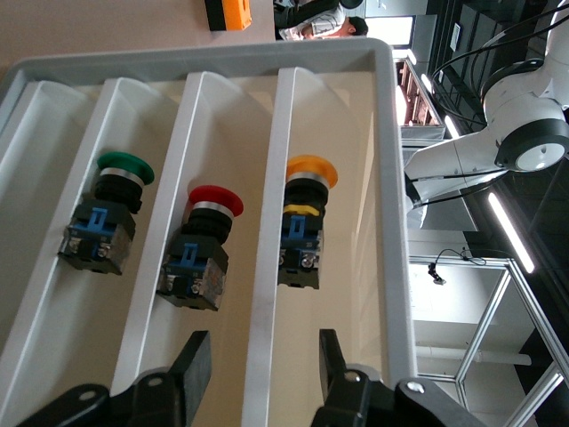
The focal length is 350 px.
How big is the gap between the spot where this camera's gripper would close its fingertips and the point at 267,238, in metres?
0.056

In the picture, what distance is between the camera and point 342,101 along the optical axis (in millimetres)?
251

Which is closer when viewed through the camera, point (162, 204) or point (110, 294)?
point (162, 204)

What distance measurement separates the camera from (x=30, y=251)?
242mm

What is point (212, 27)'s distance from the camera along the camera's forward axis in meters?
0.636

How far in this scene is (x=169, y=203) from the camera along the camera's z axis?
20.3 centimetres

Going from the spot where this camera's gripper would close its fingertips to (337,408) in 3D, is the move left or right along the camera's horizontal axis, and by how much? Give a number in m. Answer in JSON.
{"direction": "right", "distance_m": 0.024}

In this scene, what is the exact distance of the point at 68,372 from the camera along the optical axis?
211 mm

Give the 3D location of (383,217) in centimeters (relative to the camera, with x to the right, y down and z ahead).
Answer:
(5.0, 0.0, 17.7)

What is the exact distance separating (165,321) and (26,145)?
174 mm

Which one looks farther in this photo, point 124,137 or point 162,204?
point 124,137

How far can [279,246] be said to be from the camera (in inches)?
7.37

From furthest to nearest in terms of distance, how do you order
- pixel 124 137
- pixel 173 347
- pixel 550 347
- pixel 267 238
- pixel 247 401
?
pixel 550 347, pixel 124 137, pixel 173 347, pixel 267 238, pixel 247 401

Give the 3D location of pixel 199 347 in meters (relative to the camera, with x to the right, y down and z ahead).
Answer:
(-0.036, 0.054, 0.142)

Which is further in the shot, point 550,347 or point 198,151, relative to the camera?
point 550,347

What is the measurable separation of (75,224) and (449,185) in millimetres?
590

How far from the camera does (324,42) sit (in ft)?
0.757

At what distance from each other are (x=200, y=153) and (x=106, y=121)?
0.234 feet

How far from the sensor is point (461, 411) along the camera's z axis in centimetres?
9.5

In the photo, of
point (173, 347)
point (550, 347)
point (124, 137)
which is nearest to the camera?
point (173, 347)

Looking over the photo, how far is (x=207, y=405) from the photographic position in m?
0.220

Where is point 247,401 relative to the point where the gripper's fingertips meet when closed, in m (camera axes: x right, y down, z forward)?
(-0.007, 0.020, -0.011)

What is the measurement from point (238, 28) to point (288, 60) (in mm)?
472

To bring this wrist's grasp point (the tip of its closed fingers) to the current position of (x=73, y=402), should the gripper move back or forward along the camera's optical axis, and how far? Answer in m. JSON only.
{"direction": "back", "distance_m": 0.062}

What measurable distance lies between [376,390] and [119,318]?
7.83 inches

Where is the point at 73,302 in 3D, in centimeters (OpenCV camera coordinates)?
(-13.4, 5.3, 21.3)
